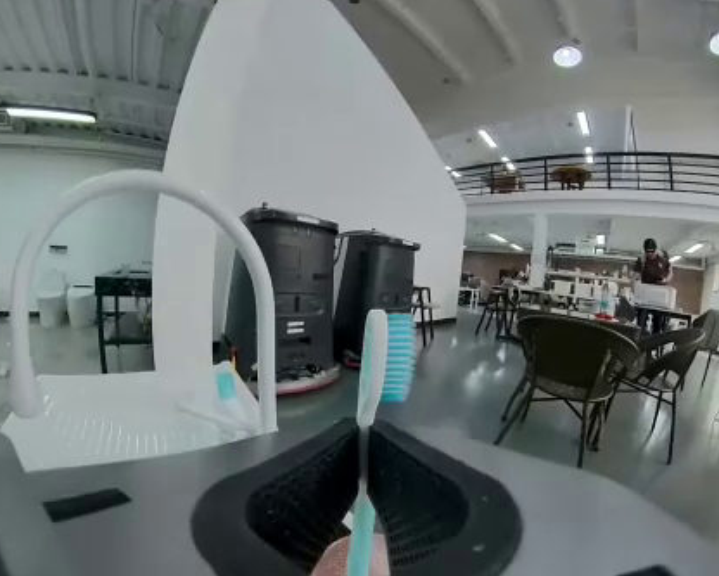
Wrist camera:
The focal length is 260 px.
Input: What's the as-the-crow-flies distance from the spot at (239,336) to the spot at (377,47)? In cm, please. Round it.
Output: About 588 cm.
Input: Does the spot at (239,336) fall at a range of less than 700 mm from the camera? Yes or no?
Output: No.
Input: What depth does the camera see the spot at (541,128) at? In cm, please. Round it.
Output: About 435 cm.
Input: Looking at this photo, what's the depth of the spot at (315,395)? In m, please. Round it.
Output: About 1.47 m.
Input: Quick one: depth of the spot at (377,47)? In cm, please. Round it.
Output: About 416 cm.
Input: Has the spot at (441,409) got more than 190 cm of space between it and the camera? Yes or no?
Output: No.
